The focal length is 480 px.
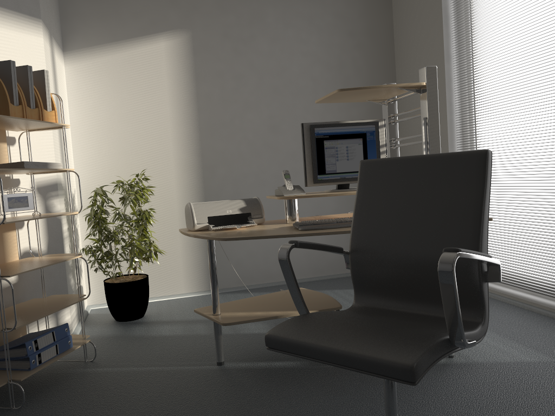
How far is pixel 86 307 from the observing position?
3986mm

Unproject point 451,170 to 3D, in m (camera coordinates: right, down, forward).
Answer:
(0.59, -0.13, 1.62)

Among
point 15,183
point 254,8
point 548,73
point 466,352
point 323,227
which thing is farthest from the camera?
point 254,8

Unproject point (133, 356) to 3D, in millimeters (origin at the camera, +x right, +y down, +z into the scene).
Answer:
(-859, 882, 2859)

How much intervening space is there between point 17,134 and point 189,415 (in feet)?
6.44

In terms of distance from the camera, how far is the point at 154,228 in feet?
13.7

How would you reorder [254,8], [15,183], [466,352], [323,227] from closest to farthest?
1. [323,227]
2. [466,352]
3. [15,183]
4. [254,8]

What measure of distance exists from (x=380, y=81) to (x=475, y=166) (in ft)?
10.8

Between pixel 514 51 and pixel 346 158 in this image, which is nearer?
pixel 346 158

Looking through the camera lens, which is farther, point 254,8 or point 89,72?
point 254,8

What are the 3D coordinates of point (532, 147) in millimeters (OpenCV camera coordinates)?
(1686, -399, 3177)

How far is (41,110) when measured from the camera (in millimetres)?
2575

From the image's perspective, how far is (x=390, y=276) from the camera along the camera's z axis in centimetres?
171

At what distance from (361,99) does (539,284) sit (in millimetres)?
1724

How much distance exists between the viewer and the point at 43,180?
10.1 feet

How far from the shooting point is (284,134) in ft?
14.6

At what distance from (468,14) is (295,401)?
3.15 meters

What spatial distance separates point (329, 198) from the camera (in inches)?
180

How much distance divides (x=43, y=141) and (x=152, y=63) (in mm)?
1353

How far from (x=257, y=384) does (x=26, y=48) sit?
8.08ft

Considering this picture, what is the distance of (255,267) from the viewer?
442 centimetres

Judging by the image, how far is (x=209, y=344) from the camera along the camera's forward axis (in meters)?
2.98

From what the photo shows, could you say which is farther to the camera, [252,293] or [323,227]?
[252,293]
